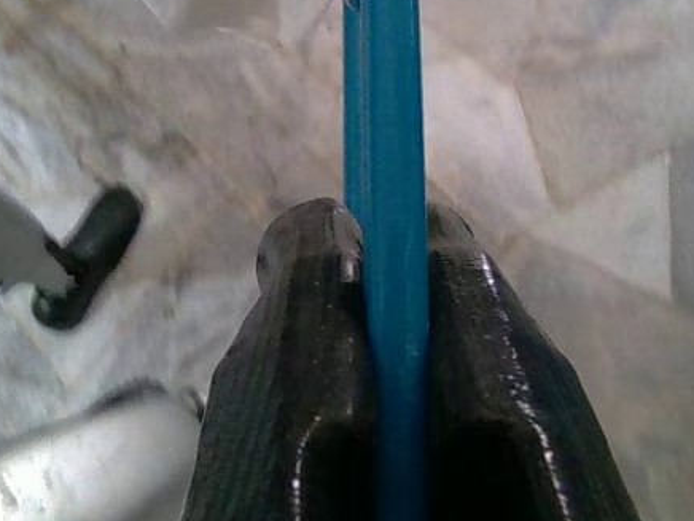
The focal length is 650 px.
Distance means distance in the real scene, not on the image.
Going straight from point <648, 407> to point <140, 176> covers 670mm.
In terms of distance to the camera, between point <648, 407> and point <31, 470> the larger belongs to point <648, 407>.
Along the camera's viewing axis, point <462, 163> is 793mm out.
